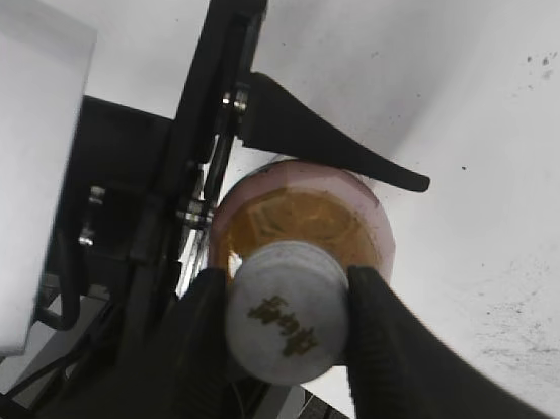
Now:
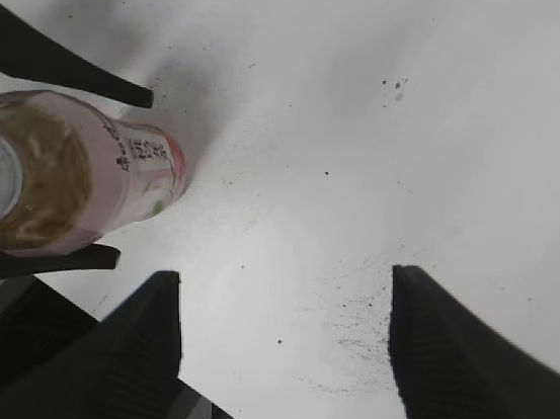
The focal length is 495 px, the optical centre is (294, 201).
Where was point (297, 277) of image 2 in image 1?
[433, 285]
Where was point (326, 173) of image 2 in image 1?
[462, 169]
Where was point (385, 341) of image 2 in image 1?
[536, 350]
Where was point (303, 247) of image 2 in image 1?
[438, 252]
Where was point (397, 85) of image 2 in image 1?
[544, 61]
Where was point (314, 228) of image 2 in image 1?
[450, 231]
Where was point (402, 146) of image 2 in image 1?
[551, 131]
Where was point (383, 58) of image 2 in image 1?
[525, 32]
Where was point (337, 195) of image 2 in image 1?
[476, 193]
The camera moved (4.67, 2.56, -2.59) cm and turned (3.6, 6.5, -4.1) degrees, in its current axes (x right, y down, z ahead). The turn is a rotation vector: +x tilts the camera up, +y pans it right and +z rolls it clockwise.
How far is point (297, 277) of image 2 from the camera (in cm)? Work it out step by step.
Same point in image 1: (433, 285)
Lens distortion: small
With the camera's turn undone = (433, 285) rotated by (-3.6, -6.5, 4.1) degrees = (368, 323)
Parallax in x = 368 - 297 = 71 px
Pixels from centre = 368 - 294 = 74 px
Depth = (focal length * move right - pixels from centre * move ahead) / parallax = (495 * 4.67 - 74 * (-2.59)) / 71 = (2311.65 - (-191.66)) / 71 = 2503.31 / 71 = 35.3 cm
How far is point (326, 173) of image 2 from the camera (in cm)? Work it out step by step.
Same point in image 1: (462, 169)
Lens distortion: small
With the camera's turn undone = (462, 169) rotated by (-3.6, -6.5, 4.1) degrees = (402, 210)
Parallax in x = 402 - 326 = 76 px
Pixels from centre = 402 - 294 = 108 px
Depth = (focal length * move right - pixels from centre * move ahead) / parallax = (495 * 4.67 - 108 * (-2.59)) / 76 = (2311.65 - (-279.72)) / 76 = 2591.37 / 76 = 34.1 cm
